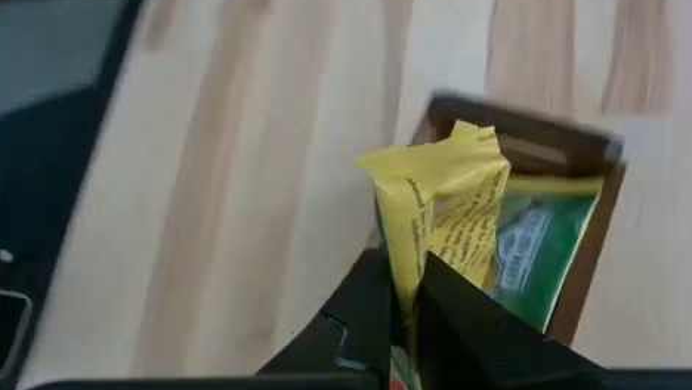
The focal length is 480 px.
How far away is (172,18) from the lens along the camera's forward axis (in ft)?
1.066

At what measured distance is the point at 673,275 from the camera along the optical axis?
193 millimetres

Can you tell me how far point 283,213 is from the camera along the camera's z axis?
0.829 feet

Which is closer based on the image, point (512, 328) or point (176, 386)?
point (176, 386)

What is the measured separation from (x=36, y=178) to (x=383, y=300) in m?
0.310

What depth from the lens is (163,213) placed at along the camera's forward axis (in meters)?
0.273

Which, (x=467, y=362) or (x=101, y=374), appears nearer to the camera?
(x=467, y=362)

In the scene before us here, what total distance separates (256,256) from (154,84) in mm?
140

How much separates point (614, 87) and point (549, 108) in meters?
0.032

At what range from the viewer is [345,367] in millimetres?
59

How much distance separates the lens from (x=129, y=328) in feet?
0.835

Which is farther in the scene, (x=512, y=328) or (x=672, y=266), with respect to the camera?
(x=672, y=266)

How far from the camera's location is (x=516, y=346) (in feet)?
0.208

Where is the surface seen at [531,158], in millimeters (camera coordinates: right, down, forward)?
(67, -13, 170)

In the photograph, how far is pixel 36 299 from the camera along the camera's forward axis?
0.266 metres

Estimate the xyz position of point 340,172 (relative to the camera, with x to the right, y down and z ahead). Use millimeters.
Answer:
(-2, -12, 251)

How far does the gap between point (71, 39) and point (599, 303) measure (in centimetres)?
37.2
